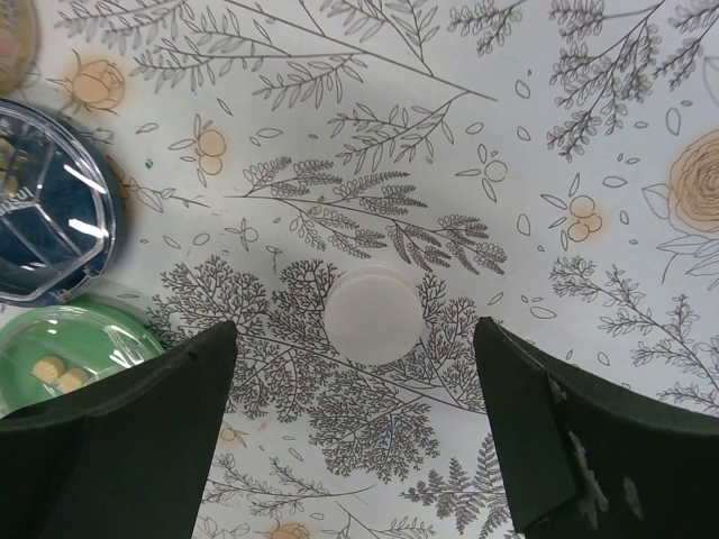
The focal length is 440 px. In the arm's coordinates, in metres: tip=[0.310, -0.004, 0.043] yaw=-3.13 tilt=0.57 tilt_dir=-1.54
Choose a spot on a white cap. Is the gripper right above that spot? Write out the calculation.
White cap: pixel (373, 308)
Spot straight below the gripper: (357, 306)
Gap right in the image ~ 0.006 m
Gap up in the image ~ 0.000 m
Image right, in the arm's axes = (cos(yaw), sin(yaw)) = (cos(-3.13), sin(-3.13)) = (-1.000, -0.012)
Image up, in the arm's axes = (-sin(yaw), cos(yaw)) = (0.012, -1.000)
Move = gap right * image right + gap up * image up = 0.006 * (-1.000, -0.012) + 0.000 * (0.012, -1.000) = (-0.006, 0.000) m
Target = tip + move = (0.310, -0.004) + (-0.006, 0.000) = (0.304, -0.004) m
Length of the move = sqrt((-0.006)**2 + 0.000**2) = 0.006 m
Lined up (within 0.02 m)? 0.006 < 0.02, so yes
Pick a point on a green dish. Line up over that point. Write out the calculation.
Green dish: pixel (96, 339)
Spot straight below the gripper: (357, 306)
Gap right in the image ~ -0.104 m
Gap up in the image ~ -0.014 m
Image right, in the arm's axes = (cos(yaw), sin(yaw)) = (cos(-3.13), sin(-3.13)) = (-1.000, -0.012)
Image up, in the arm's axes = (-sin(yaw), cos(yaw)) = (0.012, -1.000)
Move = gap right * image right + gap up * image up = -0.104 * (-1.000, -0.012) + (-0.014) * (0.012, -1.000) = (0.104, 0.015) m
Target = tip + move = (0.310, -0.004) + (0.104, 0.015) = (0.414, 0.011) m
Length of the move = sqrt(0.104**2 + 0.015**2) = 0.105 m
Lined up already (within 0.02 m)? 0.105 >= 0.02, so no
